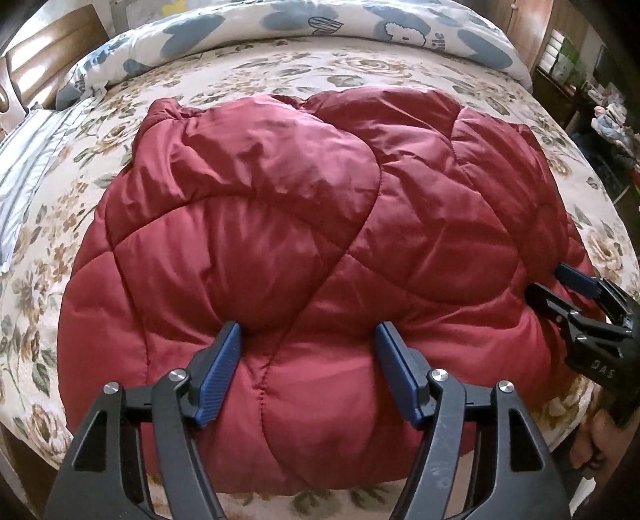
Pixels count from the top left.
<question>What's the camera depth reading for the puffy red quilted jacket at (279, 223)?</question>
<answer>around 11.6cm</answer>
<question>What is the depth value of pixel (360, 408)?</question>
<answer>around 8.8cm</answer>
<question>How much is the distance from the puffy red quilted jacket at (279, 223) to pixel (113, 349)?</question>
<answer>around 10.8cm</answer>
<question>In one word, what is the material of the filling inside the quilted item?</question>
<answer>Unknown</answer>
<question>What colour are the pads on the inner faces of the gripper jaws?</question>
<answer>Dark blue</answer>
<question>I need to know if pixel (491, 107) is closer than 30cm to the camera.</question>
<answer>no</answer>
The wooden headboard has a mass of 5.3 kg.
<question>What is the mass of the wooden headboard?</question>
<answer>5.3 kg</answer>
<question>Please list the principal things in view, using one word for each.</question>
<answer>Bed, headboard, bedding, grippers, hand</answer>
